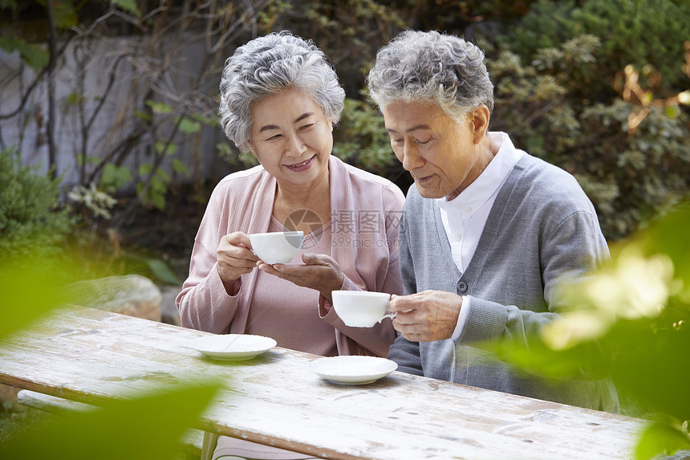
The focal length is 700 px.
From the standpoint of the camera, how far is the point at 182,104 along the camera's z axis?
522 centimetres

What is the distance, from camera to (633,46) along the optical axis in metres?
5.49

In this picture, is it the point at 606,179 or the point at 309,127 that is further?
the point at 606,179

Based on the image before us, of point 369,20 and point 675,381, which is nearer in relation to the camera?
point 675,381

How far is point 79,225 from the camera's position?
16.7 feet

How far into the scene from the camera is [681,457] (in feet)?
3.67

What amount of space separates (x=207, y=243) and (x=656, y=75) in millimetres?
4431

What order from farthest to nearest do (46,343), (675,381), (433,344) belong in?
(433,344), (46,343), (675,381)

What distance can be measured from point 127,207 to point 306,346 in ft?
12.7

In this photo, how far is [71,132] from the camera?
18.5 feet

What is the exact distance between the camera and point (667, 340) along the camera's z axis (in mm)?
286

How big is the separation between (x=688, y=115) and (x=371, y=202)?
4.52 m

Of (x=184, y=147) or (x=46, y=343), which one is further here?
(x=184, y=147)

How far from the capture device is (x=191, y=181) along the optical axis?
628 cm

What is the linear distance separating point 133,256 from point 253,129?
3173 mm

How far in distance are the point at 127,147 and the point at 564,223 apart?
14.3ft

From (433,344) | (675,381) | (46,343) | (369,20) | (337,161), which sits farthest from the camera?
(369,20)

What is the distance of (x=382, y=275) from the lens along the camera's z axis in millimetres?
2344

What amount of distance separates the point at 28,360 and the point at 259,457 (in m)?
0.64

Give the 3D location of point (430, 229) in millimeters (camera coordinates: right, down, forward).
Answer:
(258, -2, 2105)

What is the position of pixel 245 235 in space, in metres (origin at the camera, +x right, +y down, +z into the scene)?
(-0.29, 0.02, 2.01)

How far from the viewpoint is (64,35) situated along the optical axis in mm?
5227

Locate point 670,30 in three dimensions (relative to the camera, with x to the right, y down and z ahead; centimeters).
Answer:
(256, -157, 547)
